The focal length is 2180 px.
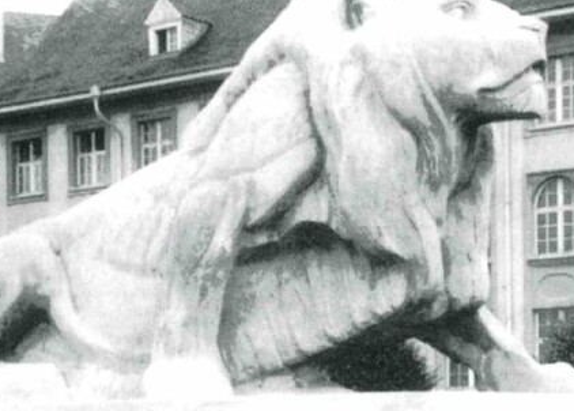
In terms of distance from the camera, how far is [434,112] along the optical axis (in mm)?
11912

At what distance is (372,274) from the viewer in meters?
12.2

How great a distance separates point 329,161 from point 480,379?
162 cm

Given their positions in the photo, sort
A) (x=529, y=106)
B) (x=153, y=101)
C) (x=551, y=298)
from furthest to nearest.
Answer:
(x=153, y=101) → (x=551, y=298) → (x=529, y=106)

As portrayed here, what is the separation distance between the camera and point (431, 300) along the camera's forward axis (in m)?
12.1

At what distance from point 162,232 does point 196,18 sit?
42086 millimetres

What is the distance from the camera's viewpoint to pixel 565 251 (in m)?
45.7

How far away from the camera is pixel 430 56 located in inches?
469

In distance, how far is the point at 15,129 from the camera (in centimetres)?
5818

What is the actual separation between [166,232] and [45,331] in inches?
49.6

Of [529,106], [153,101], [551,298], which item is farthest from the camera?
[153,101]

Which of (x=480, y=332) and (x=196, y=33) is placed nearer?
(x=480, y=332)

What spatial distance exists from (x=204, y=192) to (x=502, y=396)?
7.08 feet

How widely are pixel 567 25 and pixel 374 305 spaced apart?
113ft

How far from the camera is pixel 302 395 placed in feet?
39.0

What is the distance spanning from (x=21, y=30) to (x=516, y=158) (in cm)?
2846

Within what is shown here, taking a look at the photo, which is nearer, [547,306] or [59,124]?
[547,306]

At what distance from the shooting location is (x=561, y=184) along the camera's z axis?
1818 inches

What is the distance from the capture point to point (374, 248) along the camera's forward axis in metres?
12.0

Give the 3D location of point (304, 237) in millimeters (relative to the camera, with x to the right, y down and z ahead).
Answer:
(98, 183, 12487)

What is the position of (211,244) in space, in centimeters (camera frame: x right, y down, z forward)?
(-43, 22, 1234)

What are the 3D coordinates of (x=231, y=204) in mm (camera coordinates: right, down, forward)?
(-311, -4, 12289)

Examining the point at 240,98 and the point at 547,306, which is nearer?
the point at 240,98
